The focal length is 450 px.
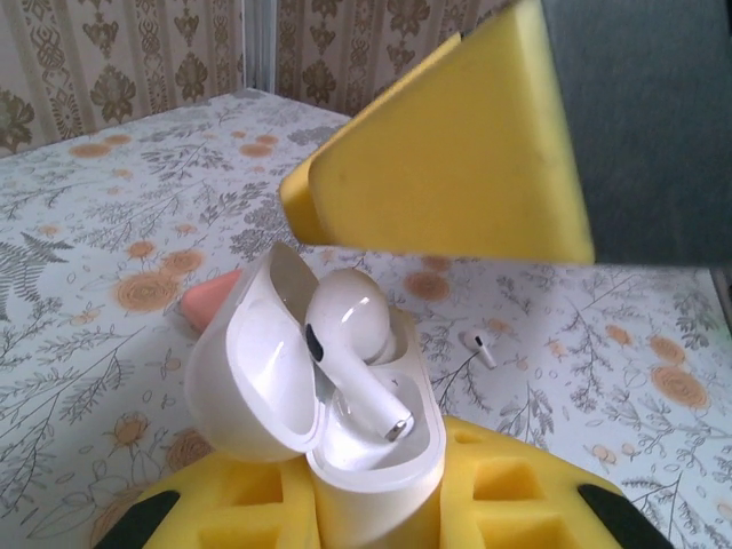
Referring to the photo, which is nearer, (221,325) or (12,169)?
(221,325)

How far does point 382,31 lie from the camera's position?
27.16 inches

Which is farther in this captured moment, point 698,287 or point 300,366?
point 698,287

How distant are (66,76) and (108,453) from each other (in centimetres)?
49.3

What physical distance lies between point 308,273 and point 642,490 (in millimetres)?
261

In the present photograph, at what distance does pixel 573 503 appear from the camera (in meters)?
0.058

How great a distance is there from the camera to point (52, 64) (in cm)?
50.3

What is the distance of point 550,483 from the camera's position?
6.3 centimetres

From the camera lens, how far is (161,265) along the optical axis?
1.160ft

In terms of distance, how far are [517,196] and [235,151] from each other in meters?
0.541

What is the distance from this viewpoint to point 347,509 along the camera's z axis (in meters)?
0.062

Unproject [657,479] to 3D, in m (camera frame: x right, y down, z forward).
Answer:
(0.171, 0.122, 0.262)

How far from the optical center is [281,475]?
0.219ft

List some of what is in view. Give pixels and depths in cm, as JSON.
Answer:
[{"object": "charging case", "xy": [383, 463], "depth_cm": 6.7}, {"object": "flowered tabletop", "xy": [104, 344], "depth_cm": 28.4}]

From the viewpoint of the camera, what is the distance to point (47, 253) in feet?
1.136

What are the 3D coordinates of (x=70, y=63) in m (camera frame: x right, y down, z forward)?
(-0.353, -0.249, 0.519)

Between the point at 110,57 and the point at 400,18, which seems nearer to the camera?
the point at 110,57

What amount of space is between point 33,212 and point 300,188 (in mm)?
407
